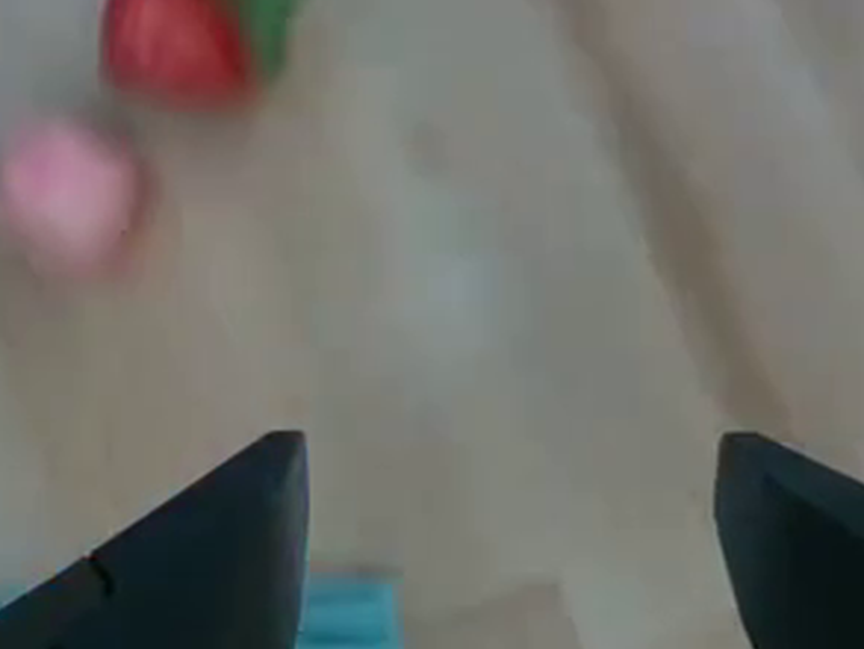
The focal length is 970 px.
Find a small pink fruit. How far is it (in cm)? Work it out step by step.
Pixel: (75, 181)
Opposite edges: (1, 166), (133, 232)
Size in pixels = √((133 - 1)² + (232 - 166)²) = 148 px
Physical size ≈ 3.2 cm
Distance from the camera = focal length × physical size / size in pixels = 970 × 3.2 / 148 = 21.0 cm
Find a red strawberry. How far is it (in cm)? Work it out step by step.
Pixel: (172, 30)
Opposite edges: (101, 36), (232, 14)
Size in pixels = √((232 - 101)² + (36 - 14)²) = 133 px
Physical size ≈ 2.7 cm
Distance from the camera = focal length × physical size / size in pixels = 970 × 2.7 / 133 = 19.7 cm
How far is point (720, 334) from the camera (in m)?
0.190
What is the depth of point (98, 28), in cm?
20.8
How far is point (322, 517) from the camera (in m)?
0.203
